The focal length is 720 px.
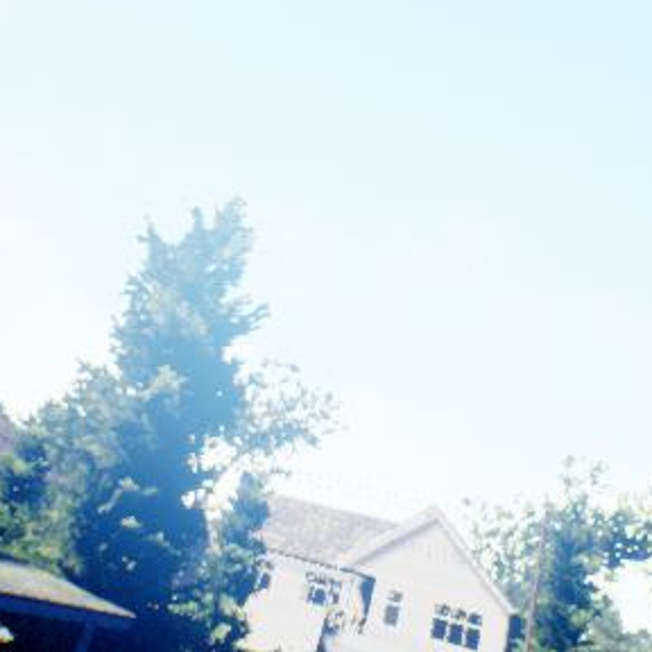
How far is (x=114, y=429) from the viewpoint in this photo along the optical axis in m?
20.9

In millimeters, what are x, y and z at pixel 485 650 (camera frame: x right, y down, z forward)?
(8629, 17240, 40865)

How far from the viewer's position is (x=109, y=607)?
1849cm

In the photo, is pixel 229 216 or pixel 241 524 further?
pixel 241 524

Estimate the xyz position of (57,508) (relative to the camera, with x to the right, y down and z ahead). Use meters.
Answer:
(-7.46, 4.94, 20.92)

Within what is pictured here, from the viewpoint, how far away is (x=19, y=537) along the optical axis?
72.1 ft

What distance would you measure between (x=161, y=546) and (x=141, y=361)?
5.28 metres

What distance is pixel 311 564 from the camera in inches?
2004

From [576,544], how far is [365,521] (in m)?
21.0

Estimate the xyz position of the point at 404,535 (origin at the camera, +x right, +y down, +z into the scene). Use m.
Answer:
(4.69, 12.25, 44.74)

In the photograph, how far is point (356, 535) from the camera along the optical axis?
5360 cm

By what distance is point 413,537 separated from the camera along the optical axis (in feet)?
146

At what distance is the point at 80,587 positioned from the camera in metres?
20.3

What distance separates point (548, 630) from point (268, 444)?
3563 cm

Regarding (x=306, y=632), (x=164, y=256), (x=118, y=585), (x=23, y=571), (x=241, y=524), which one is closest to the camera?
(x=23, y=571)

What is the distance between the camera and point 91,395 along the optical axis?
833 inches

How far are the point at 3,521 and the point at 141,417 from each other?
504 cm

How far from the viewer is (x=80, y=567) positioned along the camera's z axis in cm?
2013

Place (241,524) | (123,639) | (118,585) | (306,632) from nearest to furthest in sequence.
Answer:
(118,585)
(123,639)
(241,524)
(306,632)

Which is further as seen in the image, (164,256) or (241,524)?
(241,524)

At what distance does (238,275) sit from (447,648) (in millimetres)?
28353

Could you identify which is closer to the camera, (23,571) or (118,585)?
(23,571)

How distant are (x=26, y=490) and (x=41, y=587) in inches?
1388
